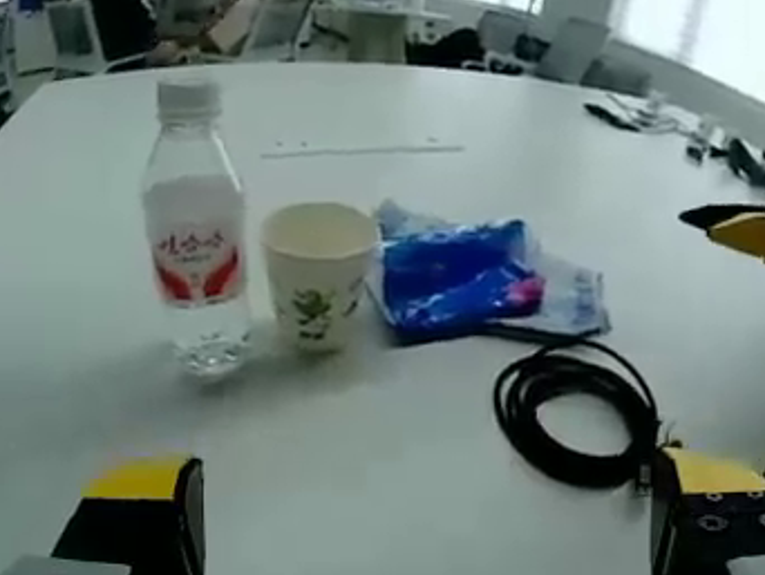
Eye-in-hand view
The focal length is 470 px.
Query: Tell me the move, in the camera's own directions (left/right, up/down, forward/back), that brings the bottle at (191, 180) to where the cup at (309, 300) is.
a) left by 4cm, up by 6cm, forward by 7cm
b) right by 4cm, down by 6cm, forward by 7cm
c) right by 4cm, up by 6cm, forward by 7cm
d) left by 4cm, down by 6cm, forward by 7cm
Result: b)
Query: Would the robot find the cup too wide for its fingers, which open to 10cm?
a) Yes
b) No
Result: b)
